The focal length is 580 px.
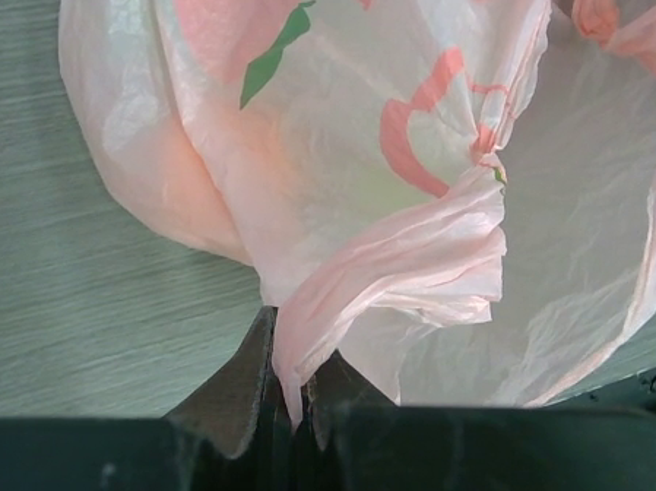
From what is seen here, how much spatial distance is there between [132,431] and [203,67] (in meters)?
0.223

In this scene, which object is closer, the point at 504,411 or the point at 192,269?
the point at 504,411

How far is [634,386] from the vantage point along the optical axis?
45.6cm

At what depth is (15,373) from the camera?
306 mm

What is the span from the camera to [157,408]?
0.331 meters

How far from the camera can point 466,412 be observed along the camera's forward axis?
34mm

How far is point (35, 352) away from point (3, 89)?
143 mm

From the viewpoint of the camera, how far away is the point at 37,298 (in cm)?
30.6

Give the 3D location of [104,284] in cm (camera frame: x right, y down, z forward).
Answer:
(-12.6, 2.2, 31.6)

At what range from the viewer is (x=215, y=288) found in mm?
336

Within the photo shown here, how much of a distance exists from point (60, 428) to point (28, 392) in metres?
0.322

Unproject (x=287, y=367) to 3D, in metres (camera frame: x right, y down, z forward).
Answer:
(-0.007, 0.022, 0.102)

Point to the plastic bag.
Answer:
(316, 117)

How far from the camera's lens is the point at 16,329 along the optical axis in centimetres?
30.4

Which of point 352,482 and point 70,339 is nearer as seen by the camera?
point 352,482

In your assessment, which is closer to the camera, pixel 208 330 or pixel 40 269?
pixel 40 269

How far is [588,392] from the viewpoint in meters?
0.434

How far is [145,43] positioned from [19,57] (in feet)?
0.341
